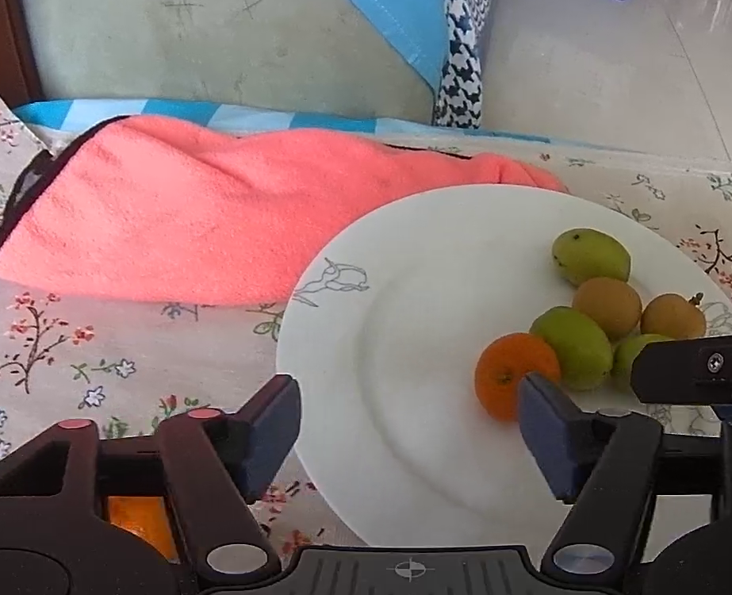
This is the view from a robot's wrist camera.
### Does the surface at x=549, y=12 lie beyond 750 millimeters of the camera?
Yes.

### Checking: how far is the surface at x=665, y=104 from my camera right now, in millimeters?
Maybe 1042 millimeters.

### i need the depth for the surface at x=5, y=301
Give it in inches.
It's 10 inches away.

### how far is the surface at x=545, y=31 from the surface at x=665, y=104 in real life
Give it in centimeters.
Close to 36 centimeters.

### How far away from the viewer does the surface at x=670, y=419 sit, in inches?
The camera is 8 inches from the surface at x=670, y=419.

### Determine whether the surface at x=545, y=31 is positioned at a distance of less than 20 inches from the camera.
No.

